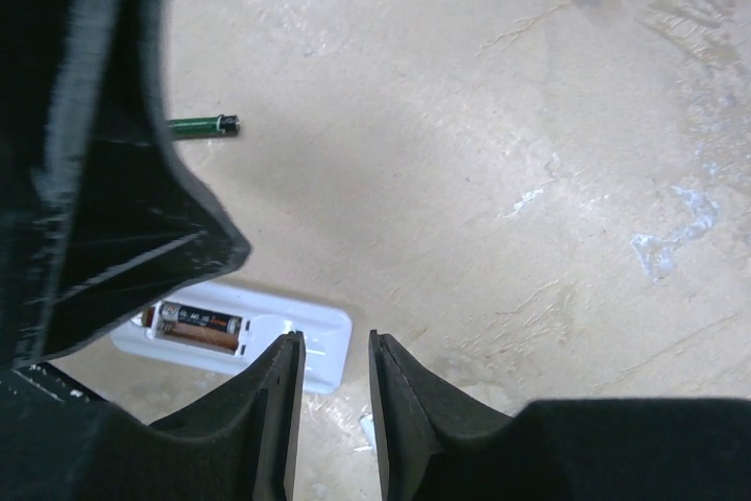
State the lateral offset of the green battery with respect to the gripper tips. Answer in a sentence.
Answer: That's 2.8 inches to the left.
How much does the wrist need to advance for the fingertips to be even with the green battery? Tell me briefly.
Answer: About 5.8 inches, forward only.
